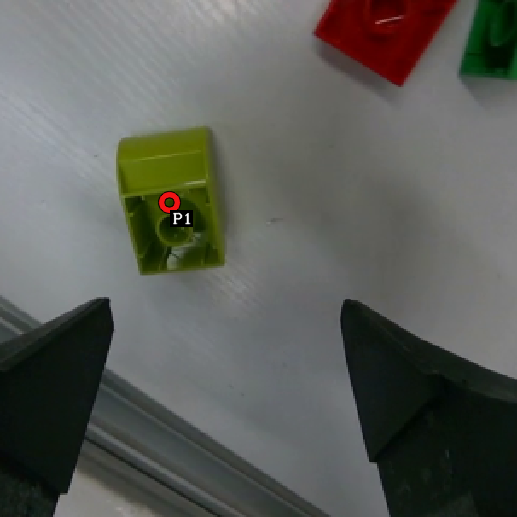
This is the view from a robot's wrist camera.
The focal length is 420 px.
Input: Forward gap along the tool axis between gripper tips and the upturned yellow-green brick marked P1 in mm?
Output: 29
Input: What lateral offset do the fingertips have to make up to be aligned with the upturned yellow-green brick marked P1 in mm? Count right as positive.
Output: -20
